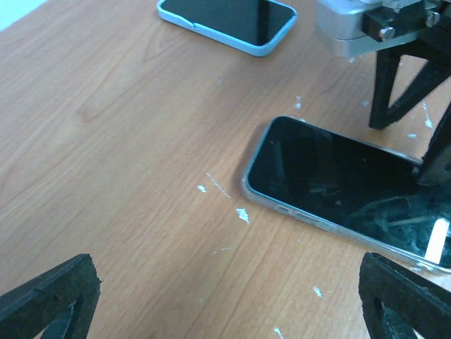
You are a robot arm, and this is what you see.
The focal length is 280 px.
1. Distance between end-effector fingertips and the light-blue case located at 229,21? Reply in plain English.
Right now, the light-blue case located at 229,21 is 28 centimeters from the gripper tips.
